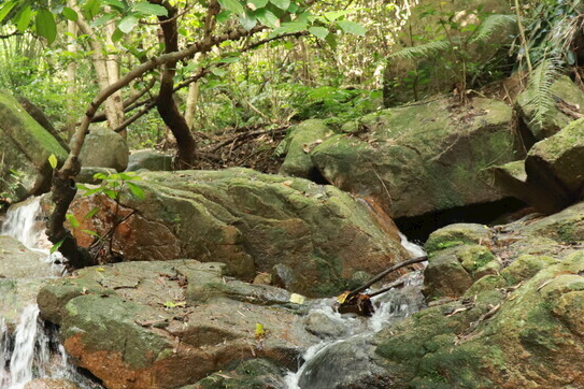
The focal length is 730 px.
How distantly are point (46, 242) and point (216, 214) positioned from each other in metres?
1.72

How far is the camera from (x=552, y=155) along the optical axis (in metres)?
6.75

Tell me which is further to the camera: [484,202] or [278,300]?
[484,202]

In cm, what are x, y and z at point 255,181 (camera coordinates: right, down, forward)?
(-35, -13, 696)

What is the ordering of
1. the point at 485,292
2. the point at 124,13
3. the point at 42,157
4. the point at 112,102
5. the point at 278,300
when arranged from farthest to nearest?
1. the point at 112,102
2. the point at 42,157
3. the point at 278,300
4. the point at 485,292
5. the point at 124,13

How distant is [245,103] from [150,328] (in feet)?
18.1

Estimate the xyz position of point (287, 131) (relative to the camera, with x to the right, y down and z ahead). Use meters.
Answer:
(-0.07, -0.80, 9.44)

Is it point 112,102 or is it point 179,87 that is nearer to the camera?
point 179,87

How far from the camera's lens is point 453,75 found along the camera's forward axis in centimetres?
879

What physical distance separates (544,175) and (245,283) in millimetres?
2891

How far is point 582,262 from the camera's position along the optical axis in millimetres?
4393

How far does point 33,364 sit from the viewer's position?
5.35 metres

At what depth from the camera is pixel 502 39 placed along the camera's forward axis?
886cm

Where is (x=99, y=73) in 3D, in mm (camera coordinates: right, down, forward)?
(-3223, -2030, 12047)

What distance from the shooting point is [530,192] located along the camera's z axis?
7.23 meters

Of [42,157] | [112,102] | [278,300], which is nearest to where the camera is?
[278,300]

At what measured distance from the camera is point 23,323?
17.9ft

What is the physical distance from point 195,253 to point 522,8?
5.21 m

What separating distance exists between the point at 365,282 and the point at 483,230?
1113 mm

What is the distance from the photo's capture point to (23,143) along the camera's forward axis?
24.3ft

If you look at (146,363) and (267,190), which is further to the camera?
(267,190)

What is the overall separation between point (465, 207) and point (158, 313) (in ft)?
12.5

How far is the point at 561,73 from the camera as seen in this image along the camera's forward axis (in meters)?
8.33
